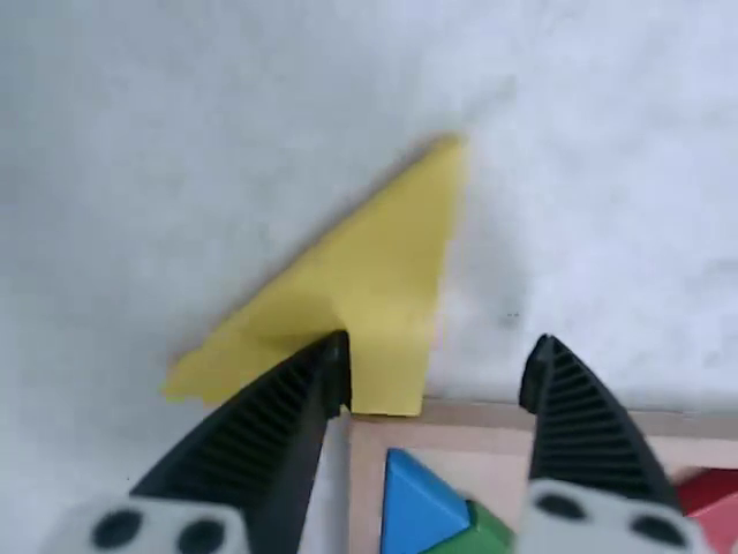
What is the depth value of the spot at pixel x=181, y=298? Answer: 15.8 centimeters
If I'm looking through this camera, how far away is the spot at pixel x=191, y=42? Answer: 12.5 centimeters
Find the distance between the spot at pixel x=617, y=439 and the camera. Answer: 9.2 centimeters
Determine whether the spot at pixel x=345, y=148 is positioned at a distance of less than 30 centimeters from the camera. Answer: yes
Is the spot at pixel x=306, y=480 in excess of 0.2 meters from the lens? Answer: no
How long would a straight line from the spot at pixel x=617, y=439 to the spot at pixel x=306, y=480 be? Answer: 5.9 centimeters
